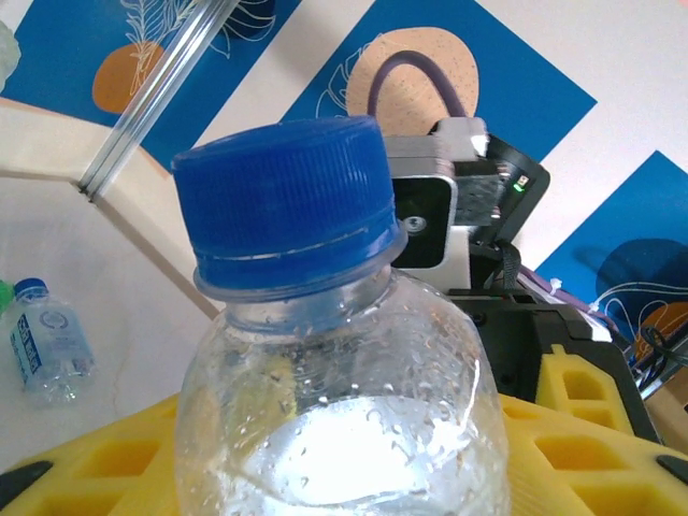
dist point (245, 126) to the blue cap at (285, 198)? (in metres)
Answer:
About 0.834 m.
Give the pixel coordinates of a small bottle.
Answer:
(43, 342)
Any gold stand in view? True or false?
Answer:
False
